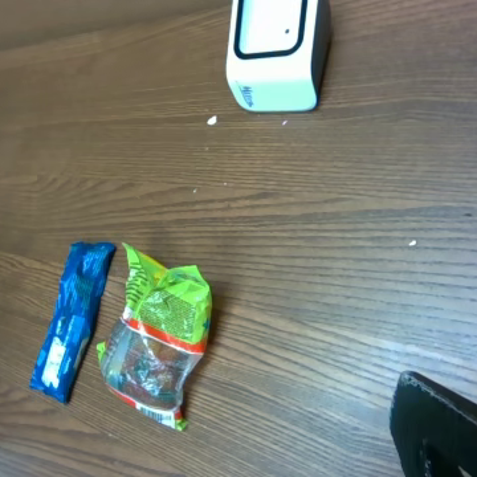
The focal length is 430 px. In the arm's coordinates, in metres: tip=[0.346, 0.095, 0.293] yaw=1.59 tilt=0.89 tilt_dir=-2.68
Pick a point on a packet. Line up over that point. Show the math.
Packet: pixel (154, 346)
Going straight down, the gripper lands at: (359, 394)
Gap right in the image ≈ -0.170 m
Gap up in the image ≈ 0.042 m
Image right, in the arm's axes = (cos(yaw), sin(yaw)) = (cos(1.59), sin(1.59)) = (-0.019, 1.000)
Image up, in the arm's axes = (-sin(yaw), cos(yaw)) = (-1.000, -0.019)
Move = gap right × image right + gap up × image up = -0.170 × (-0.019, 1.000) + 0.042 × (-1.000, -0.019) = (-0.039, -0.171) m
Target = tip + move = (0.346, 0.095) + (-0.039, -0.171) = (0.307, -0.076) m
Length of the move = √((-0.039)² + (-0.171)²) = 0.175 m
Already lined up (within 0.02 m)? 0.175 ≥ 0.02, so no
